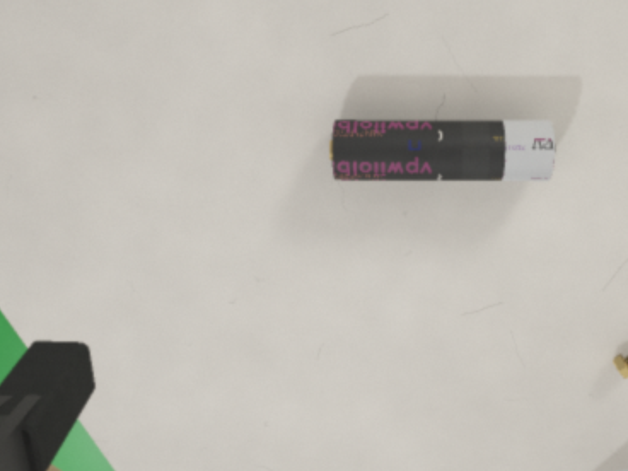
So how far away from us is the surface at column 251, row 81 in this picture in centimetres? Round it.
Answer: 22
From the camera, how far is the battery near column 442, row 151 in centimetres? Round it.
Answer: 21
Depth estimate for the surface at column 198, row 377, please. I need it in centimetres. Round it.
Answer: 28
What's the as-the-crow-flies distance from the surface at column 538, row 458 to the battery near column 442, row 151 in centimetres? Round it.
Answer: 14
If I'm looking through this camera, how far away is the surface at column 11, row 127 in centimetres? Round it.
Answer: 24
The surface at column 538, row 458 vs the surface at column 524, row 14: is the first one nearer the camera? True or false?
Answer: False.
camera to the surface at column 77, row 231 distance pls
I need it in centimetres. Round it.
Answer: 26
